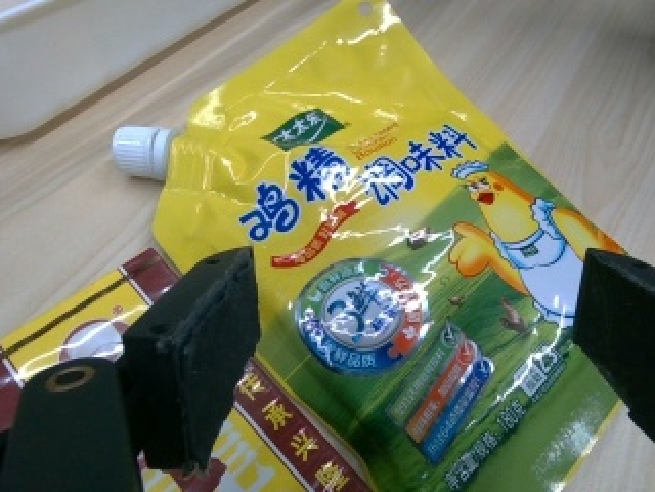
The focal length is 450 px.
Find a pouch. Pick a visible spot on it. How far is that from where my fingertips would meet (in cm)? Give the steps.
Where the fingertips would meet: at (416, 275), depth ≈ 11.4 cm
Pouch: at (385, 234), depth ≈ 16.3 cm
Ahead = object depth - fingertip depth = 16.3 - 11.4 = 4.9 cm
Right of the fingertips ≈ -0.7 cm
Down from the fingertips ≈ -1.2 cm
Distance = sqrt(ahead^2 + right^2 + down^2) = sqrt(4.9^2 + (-0.7)^2 + (-1.2)^2) = 5.1 cm
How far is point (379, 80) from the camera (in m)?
0.213
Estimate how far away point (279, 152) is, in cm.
18.1
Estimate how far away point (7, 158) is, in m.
0.181
